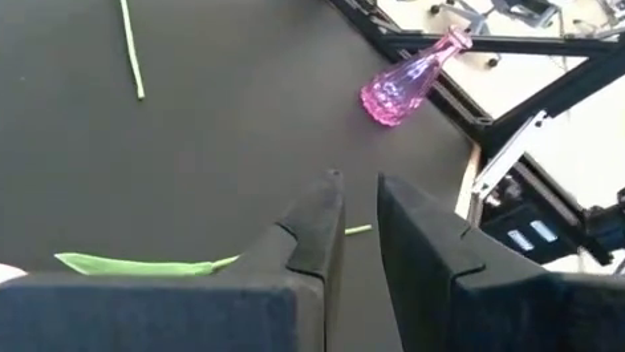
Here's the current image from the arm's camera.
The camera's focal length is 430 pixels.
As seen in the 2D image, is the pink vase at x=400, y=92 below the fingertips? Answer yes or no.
No.
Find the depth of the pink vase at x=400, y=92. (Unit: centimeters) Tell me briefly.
52.7 centimetres from the camera.
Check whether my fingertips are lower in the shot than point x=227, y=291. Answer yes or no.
No.
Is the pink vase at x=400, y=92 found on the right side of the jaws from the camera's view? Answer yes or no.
yes
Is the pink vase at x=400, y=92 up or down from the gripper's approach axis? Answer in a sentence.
You'd move down.
